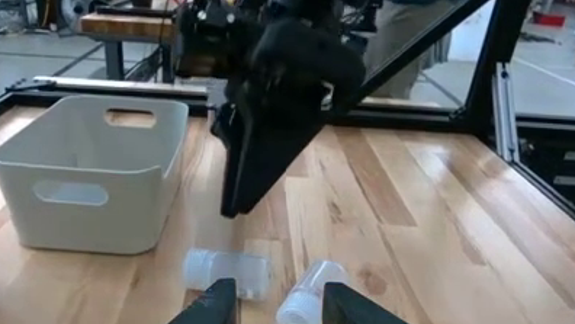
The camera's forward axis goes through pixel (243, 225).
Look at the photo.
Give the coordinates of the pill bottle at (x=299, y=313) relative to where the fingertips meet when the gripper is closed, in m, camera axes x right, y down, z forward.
(0.029, 0.042, 0.216)
